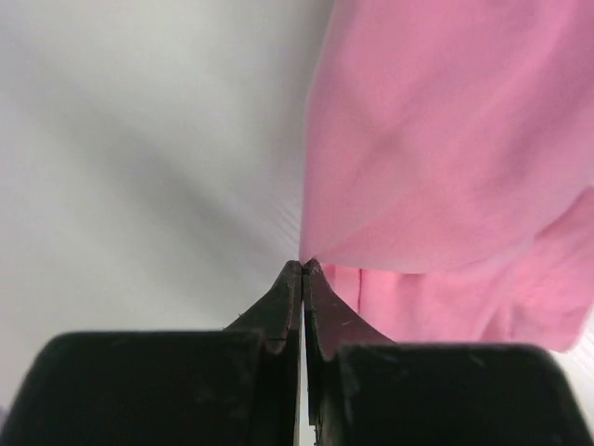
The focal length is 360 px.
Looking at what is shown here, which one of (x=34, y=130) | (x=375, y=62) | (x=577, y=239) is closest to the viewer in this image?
(x=375, y=62)

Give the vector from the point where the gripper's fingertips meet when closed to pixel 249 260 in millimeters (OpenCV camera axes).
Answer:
(-34, 4, 77)

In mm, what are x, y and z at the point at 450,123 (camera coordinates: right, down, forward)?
(72, -49, 174)

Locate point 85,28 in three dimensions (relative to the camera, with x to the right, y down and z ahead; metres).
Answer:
(-0.117, -0.106, 0.195)

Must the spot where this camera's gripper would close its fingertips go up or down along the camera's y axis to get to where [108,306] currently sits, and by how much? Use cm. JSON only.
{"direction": "down", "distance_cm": 3.8}

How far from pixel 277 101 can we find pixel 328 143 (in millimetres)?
37

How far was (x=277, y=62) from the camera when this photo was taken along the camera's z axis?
7.43 inches

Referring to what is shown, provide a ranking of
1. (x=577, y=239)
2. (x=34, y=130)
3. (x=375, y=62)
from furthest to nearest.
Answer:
(x=34, y=130) → (x=577, y=239) → (x=375, y=62)

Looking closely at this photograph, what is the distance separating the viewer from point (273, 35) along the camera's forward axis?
0.185 meters

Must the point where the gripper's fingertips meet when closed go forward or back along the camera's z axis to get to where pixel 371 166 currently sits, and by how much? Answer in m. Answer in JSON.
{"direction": "forward", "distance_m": 0.034}

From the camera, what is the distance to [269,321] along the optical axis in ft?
0.276

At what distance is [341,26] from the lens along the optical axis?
0.562 feet

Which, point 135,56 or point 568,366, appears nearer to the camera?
point 135,56

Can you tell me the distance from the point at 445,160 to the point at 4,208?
275 millimetres

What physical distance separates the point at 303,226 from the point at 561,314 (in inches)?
6.12

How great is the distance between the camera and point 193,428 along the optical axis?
29mm

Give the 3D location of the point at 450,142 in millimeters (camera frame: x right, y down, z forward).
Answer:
(73, -40, 176)

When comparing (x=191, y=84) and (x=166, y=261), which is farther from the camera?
(x=166, y=261)

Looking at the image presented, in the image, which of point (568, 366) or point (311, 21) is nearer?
point (311, 21)

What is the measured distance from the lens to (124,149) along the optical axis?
8.42 inches

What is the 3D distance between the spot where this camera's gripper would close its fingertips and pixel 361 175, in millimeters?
64

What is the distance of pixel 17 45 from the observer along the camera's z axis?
0.663 ft

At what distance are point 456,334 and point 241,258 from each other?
13.5 centimetres

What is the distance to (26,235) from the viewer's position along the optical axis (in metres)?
0.241

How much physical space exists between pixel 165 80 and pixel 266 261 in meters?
0.119

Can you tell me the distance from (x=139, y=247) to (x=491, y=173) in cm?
21.0

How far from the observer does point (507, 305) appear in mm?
205
